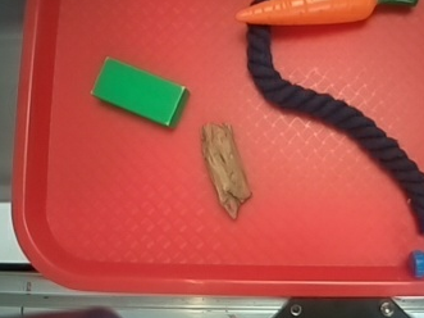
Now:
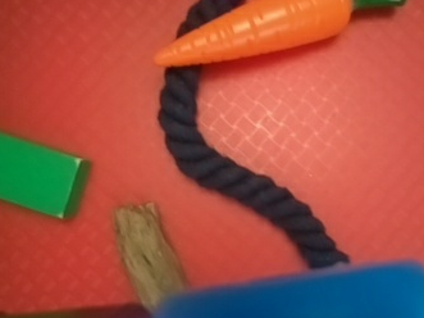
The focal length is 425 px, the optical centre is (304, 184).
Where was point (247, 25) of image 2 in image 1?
[301, 2]
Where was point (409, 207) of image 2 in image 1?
[414, 145]
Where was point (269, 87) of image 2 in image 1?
[317, 51]
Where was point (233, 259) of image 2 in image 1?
[281, 169]
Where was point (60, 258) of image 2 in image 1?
[161, 157]
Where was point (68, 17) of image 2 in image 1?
out of view
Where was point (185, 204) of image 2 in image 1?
[250, 127]
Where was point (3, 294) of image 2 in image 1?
[118, 178]
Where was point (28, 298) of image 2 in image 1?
[135, 183]
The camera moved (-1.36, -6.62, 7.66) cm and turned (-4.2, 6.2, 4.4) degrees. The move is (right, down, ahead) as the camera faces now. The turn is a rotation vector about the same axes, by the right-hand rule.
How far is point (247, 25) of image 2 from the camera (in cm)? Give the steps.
Match in image 1: (301, 2)
Lens distortion: small
Without the rotation = (301, 2) rotated by (4.2, -6.2, -4.4) degrees = (238, -35)
Disparity in y = -35 - 25 = -60 px
Pixels from centre = -35 - 184 = -219 px
Depth = (focal length * move down - pixels from centre * move ahead) / disparity = (425 * (-6.62) - (-219) * 7.66) / (-60) = (-2813.5 - (-1677.54)) / (-60) = -1135.96 / (-60) = 18.9 cm
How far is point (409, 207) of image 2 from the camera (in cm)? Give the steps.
Match in image 1: (414, 145)
Lens distortion: small
Without the rotation = (414, 145) rotated by (4.2, -6.2, -4.4) degrees = (363, 108)
Disparity in y = 108 - 207 = -99 px
Pixels from centre = 108 - 184 = -76 px
Depth = (focal length * move down - pixels from centre * move ahead) / disparity = (425 * (-6.62) - (-76) * 7.66) / (-99) = (-2813.5 - (-582.16)) / (-99) = -2231.34 / (-99) = 22.5 cm
